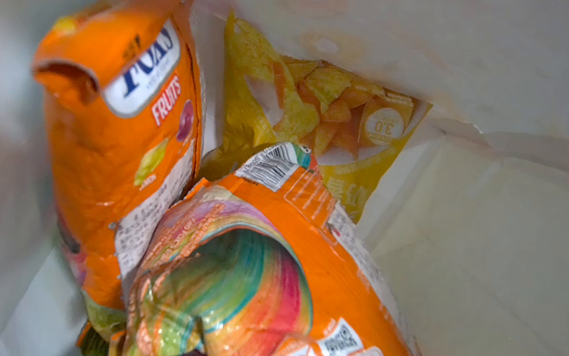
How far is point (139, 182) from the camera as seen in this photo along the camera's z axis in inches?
3.73

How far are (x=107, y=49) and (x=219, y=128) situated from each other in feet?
0.344

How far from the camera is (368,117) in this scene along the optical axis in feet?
0.597

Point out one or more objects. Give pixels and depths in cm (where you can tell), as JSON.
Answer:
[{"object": "rainbow-swirl packet", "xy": [274, 287]}, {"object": "yellow chip bag", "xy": [323, 107], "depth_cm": 17.9}]

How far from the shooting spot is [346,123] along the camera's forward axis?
0.184 metres

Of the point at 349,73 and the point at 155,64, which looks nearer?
the point at 155,64

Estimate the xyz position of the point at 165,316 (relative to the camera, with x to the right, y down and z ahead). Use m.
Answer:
(-0.034, 0.037, 0.083)

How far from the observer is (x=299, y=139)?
0.182m

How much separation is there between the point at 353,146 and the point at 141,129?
13.1 cm

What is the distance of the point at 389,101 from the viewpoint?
0.177m

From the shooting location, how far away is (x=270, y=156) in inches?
5.55

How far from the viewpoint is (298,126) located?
17.9 centimetres

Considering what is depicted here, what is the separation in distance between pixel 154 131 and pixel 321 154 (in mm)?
116

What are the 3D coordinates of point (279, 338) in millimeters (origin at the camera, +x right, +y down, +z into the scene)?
(-2, 44, 90)

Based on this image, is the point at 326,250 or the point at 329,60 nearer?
the point at 326,250

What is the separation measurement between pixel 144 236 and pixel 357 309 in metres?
0.079

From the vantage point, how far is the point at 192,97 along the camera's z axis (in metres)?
0.113

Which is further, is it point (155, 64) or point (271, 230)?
point (271, 230)
